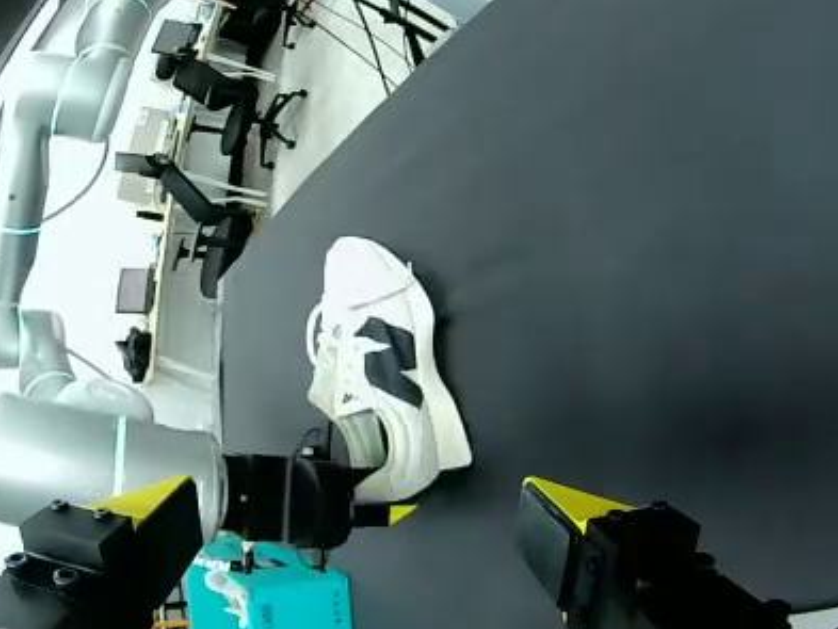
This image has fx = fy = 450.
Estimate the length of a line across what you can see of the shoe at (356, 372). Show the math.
True size ≈ 12.9 cm
Opposite edges: (312, 385), (434, 352)
Apparent size = √((434 − 312)² + (385 − 352)²) = 126 px
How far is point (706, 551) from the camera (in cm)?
21.4
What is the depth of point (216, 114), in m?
3.805
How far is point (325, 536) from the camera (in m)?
0.295
